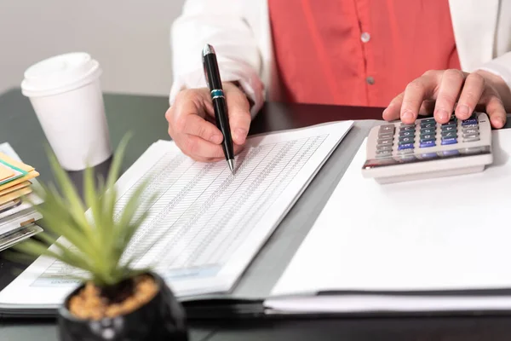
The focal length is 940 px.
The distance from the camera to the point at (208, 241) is 31.2 inches.
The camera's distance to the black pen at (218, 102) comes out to 37.4 inches.
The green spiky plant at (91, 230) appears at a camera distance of 25.8 inches.
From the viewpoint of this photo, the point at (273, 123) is 40.7 inches away.
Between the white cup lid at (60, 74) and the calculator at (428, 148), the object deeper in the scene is the white cup lid.
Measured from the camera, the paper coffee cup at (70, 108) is 39.0 inches away.
